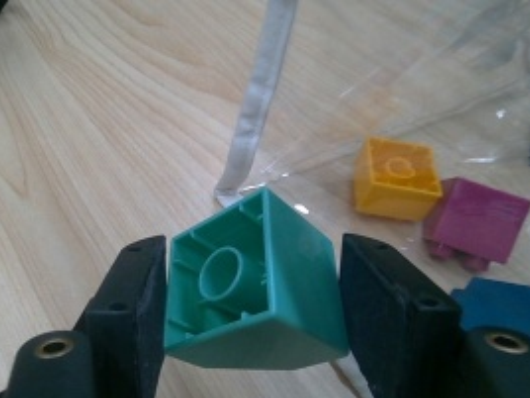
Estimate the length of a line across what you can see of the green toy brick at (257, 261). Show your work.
Real size ~ 4.3 cm
Opposite edges: (257, 193), (257, 369)
Size in pixels = 369 - 193 = 176 px
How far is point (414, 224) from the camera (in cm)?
20.4
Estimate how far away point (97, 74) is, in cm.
25.5
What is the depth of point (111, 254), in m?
0.18
